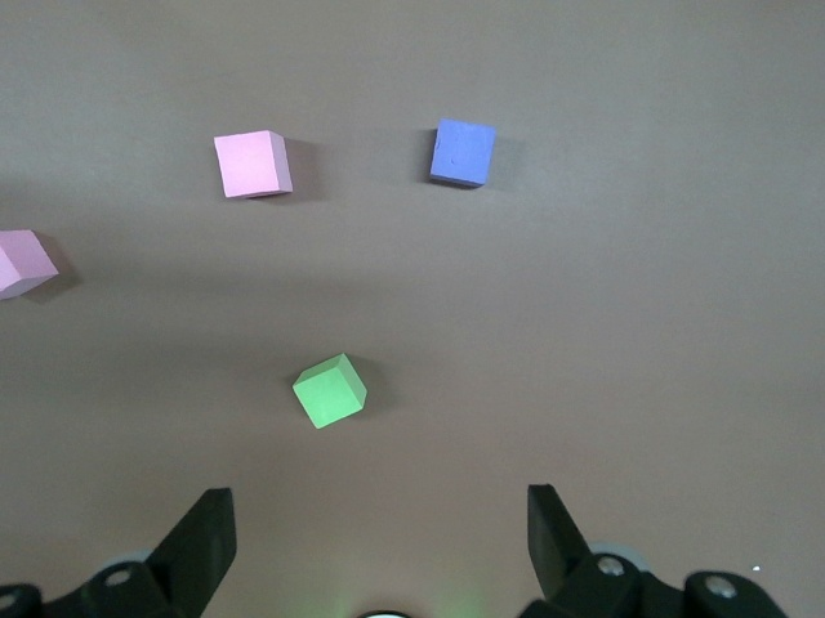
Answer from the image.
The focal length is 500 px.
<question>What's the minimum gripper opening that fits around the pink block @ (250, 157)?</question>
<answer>A grasp on the pink block @ (250, 157) requires a jaw opening of about 7.0 centimeters.</answer>
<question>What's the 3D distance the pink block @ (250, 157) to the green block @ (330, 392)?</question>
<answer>A string stretched from the pink block @ (250, 157) to the green block @ (330, 392) would measure 26.7 centimeters.</answer>
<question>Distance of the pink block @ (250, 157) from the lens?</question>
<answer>The camera is separated from the pink block @ (250, 157) by 51.7 centimeters.</answer>
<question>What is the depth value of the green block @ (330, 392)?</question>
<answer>The estimated depth of the green block @ (330, 392) from the camera is 56.5 centimeters.</answer>
